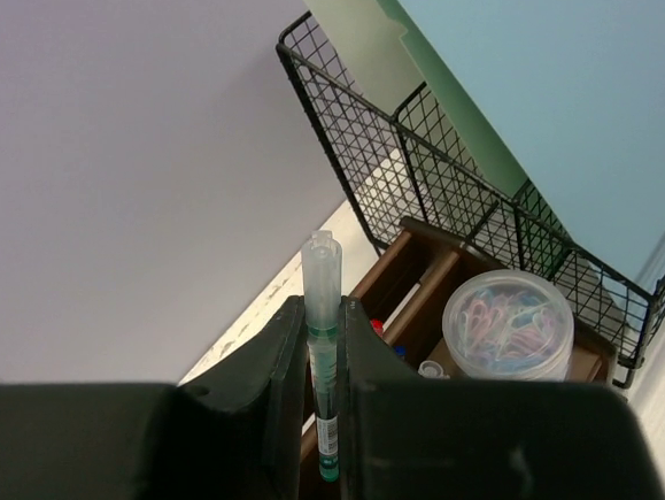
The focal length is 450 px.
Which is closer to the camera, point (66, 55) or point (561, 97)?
point (561, 97)

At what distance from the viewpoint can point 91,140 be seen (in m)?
0.33

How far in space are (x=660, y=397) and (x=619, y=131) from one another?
17.3cm

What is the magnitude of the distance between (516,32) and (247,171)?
0.26 m

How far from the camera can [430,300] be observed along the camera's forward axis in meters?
0.25

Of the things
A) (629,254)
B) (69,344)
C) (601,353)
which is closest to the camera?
(601,353)

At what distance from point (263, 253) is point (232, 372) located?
384 mm

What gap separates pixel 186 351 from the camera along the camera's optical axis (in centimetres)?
43.8

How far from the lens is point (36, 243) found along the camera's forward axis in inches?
12.64

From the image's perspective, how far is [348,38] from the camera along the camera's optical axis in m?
0.29

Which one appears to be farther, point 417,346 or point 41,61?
point 41,61

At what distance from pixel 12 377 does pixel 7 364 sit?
0.01 metres

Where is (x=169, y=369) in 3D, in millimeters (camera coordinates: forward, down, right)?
(430, 115, -157)

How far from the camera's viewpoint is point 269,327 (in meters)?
0.12

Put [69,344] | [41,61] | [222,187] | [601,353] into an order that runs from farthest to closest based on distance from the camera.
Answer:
[222,187]
[69,344]
[41,61]
[601,353]

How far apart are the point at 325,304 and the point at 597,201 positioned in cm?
19.5

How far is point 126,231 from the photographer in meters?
0.36

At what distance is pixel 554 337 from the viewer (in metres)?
0.20

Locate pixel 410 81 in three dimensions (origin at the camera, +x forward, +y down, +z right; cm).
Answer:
(29.9, -11.2, 5.2)

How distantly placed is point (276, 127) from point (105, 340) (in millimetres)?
243

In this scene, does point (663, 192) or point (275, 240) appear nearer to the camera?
point (663, 192)

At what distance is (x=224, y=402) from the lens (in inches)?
2.58

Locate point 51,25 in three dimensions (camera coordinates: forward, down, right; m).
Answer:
(0.288, -0.142, -0.179)
